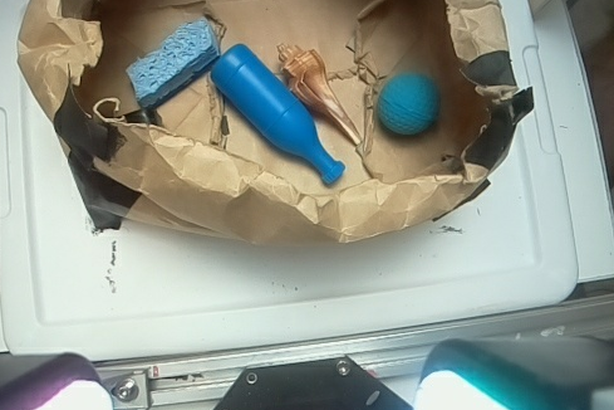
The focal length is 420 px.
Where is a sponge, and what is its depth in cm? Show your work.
Location: (175, 62)
Endpoints: (135, 94), (214, 32)
Apparent span = √((214 - 135)² + (94 - 32)²) = 100 px
Physical span ≈ 6.7 cm
Distance = focal length × physical span / apparent span = 420 × 6.7 / 100 = 28.1 cm
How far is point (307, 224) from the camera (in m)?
0.18
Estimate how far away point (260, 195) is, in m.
0.18
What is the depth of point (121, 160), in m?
0.19
